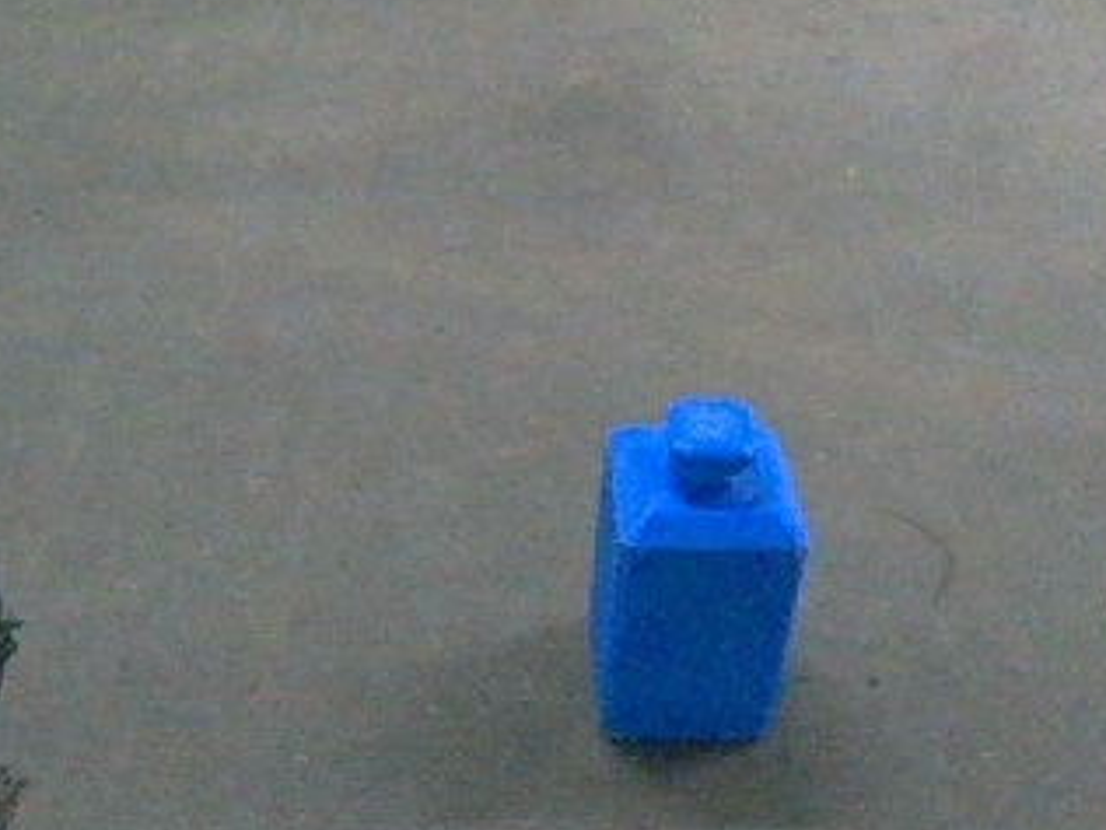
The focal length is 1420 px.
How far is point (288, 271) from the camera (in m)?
0.575
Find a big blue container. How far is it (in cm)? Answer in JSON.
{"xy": [701, 534], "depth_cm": 33.3}
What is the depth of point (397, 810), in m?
0.349
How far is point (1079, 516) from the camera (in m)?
0.453
